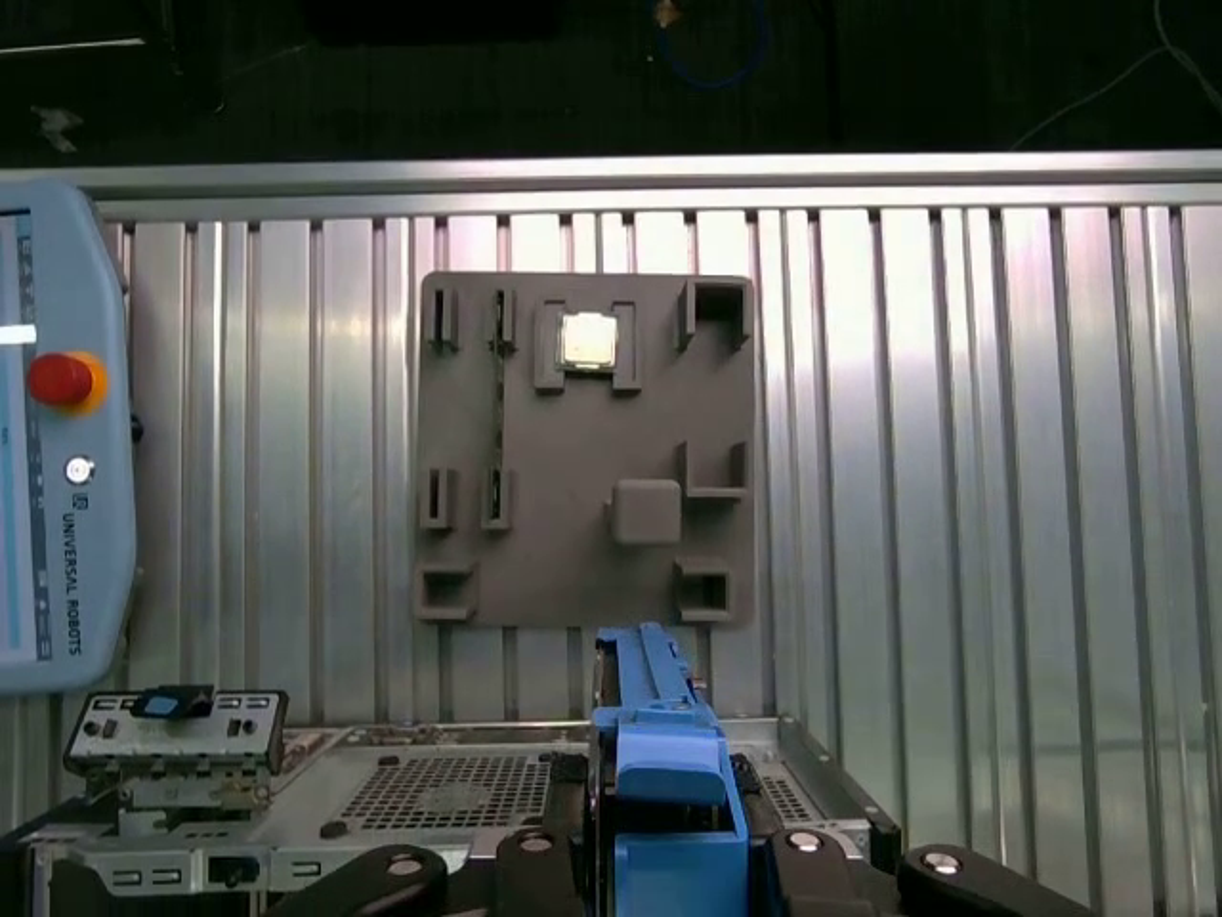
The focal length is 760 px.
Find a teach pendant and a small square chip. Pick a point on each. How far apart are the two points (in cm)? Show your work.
Teach pendant: pixel (58, 440), depth: about 42.3 cm
Small square chip: pixel (587, 339), depth: about 45.2 cm
Offset in the image plane: about 30.5 cm
Depth offset = 45.2 - 42.3 = 2.9 cm
Straight-line distance = sqrt(offset in the image plane^2 + depth offset^2) = sqrt(30.5^2 + 2.9^2) = 30.6 cm
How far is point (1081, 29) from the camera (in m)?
1.357
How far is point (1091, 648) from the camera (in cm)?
47.0
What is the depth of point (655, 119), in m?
1.321
